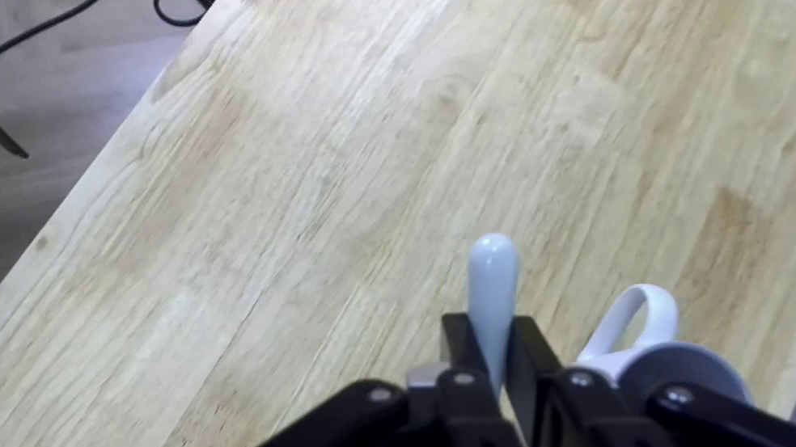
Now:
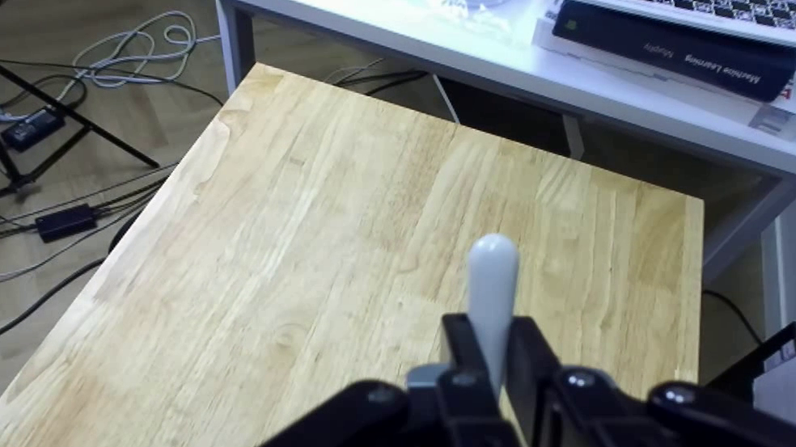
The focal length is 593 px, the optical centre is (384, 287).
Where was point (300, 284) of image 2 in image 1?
[471, 30]
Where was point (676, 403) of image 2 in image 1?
on the gripper
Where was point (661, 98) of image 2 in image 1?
out of view
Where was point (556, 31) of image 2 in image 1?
out of view
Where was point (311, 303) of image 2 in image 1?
[481, 56]
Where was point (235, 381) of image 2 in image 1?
[392, 129]
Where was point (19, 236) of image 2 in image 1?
out of view
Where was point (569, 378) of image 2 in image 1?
on the gripper
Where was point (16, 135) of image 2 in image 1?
out of view
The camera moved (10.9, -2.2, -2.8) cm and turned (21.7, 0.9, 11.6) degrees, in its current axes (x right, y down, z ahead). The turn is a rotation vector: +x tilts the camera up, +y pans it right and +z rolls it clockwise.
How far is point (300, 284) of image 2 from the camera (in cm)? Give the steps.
Match in image 1: (471, 30)
Lens distortion: small
Corrected for the turn = (471, 30) rotated by (-21.7, -0.9, -11.6) degrees = (427, 258)
Shift in x = 427 - 300 = 127 px
Pixels from centre = 427 - 384 = 43 px
Depth = (focal length * move right - pixels from centre * move ahead) / shift = (593 * 10.9 - 43 * (-2.8)) / 127 = (6463.7 - (-120.4)) / 127 = 6584.1 / 127 = 51.8 cm
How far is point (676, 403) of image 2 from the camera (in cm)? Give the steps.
Match in image 1: it moves with the camera, so can't triangulate
Depth ≈ 11.8 cm
